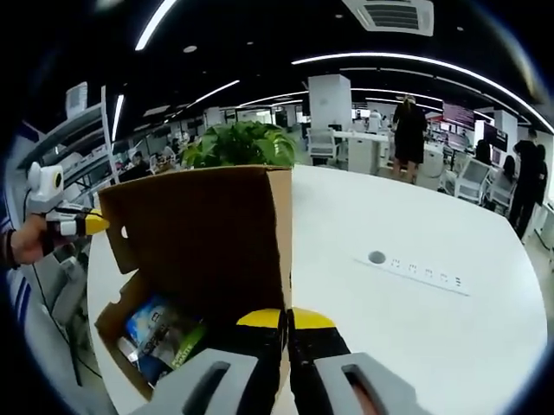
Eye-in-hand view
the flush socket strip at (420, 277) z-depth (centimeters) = 29
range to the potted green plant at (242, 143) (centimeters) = 48
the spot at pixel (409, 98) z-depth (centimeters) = 161
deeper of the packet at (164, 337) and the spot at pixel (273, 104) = spot at pixel (273, 104)
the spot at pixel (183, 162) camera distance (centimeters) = 49
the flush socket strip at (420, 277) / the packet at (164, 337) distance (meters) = 0.46
